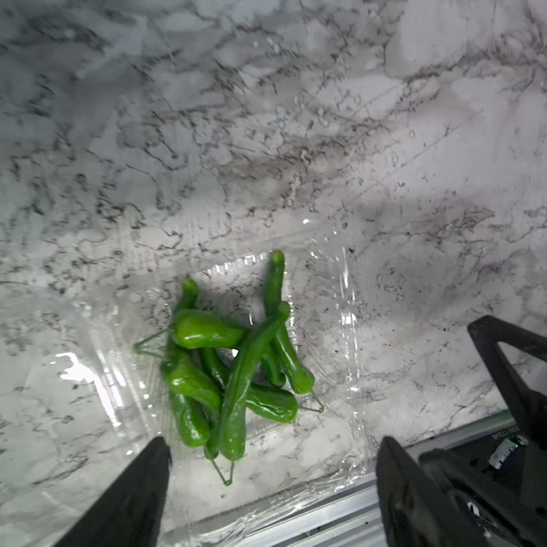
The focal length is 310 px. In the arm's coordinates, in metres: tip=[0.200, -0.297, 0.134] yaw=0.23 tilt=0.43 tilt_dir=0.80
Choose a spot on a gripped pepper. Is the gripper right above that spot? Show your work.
Gripped pepper: pixel (246, 363)
Where the gripper would land: (209, 334)
Error right in the picture: about 0.021 m
Error up in the picture: about -0.019 m
Picture right, in the arm's axes = (cos(yaw), sin(yaw)) = (cos(0.23), sin(0.23)) = (0.974, 0.228)
Picture up, in the arm's axes = (-sin(yaw), cos(yaw)) = (-0.228, 0.974)
Move = error right * picture right + error up * picture up = 0.021 * (0.974, 0.228) + (-0.019) * (-0.228, 0.974) = (0.025, -0.014) m
New position = tip + move = (0.200, -0.297) + (0.025, -0.014) = (0.225, -0.311) m
Length of the move = sqrt(0.025^2 + (-0.014)^2) = 0.029 m
Lined up (within 0.02 m)? 0.029 >= 0.02, so no
